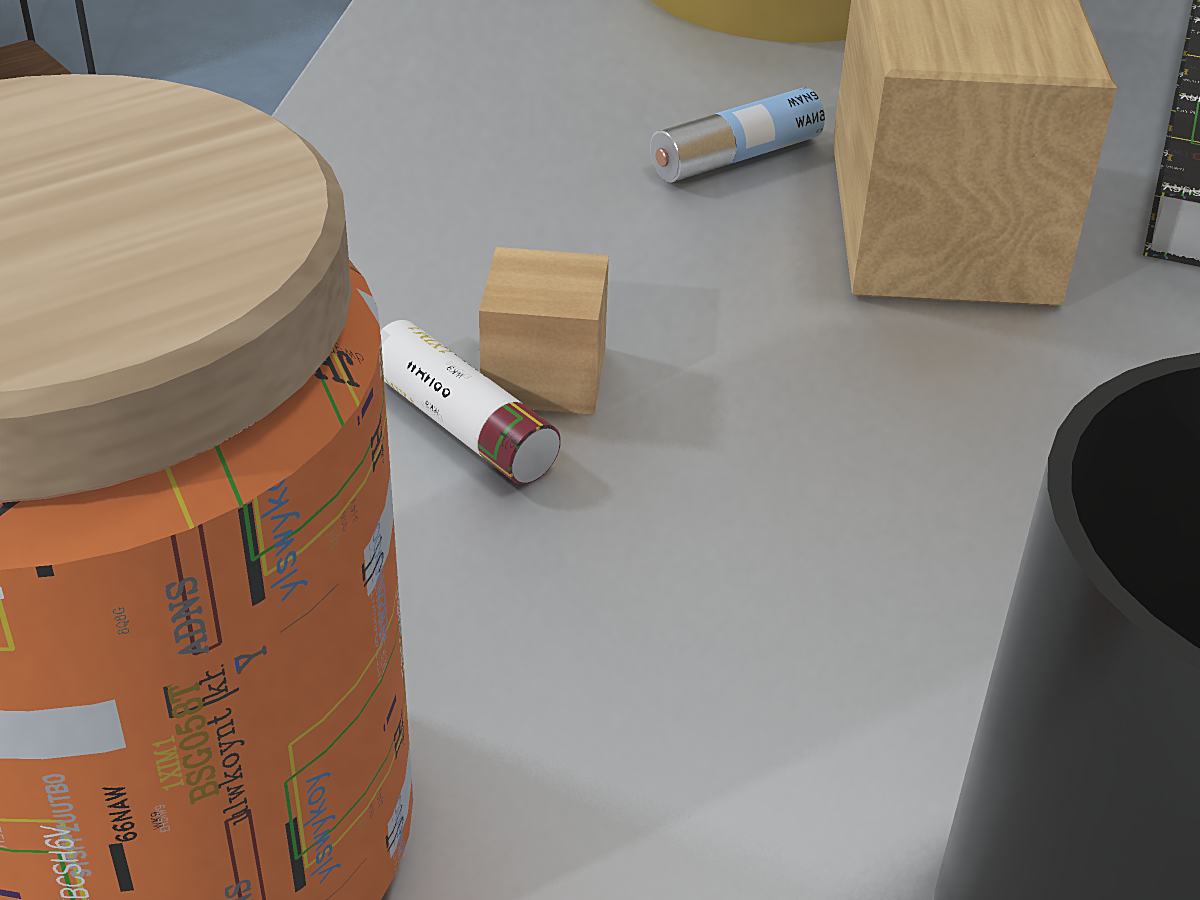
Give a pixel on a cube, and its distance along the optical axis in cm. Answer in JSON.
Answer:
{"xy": [545, 327], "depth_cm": 35.0}

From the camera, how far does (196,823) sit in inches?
8.38

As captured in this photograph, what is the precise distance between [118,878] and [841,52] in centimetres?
37.1

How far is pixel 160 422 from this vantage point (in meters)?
0.18

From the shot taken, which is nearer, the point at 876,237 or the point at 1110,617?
the point at 1110,617

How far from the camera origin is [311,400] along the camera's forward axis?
0.20m

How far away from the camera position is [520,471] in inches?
13.40

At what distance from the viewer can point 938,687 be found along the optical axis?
11.97 inches

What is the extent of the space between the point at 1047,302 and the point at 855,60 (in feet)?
0.26

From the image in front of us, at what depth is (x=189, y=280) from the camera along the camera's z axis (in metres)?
0.19

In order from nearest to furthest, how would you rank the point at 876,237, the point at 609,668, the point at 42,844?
1. the point at 42,844
2. the point at 609,668
3. the point at 876,237

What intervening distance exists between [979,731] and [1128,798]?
41 mm

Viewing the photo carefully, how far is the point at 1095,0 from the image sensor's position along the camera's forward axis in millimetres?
543

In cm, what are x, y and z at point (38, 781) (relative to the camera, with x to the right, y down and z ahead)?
(-6.9, 4.1, 20.0)

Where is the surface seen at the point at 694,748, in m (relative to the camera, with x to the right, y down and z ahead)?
(0.017, 0.053, 0.291)

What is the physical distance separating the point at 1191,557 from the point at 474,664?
0.13m

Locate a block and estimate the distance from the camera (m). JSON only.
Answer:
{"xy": [968, 146], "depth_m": 0.375}

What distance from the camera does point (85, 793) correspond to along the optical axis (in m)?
0.20

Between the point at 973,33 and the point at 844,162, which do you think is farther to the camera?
the point at 844,162
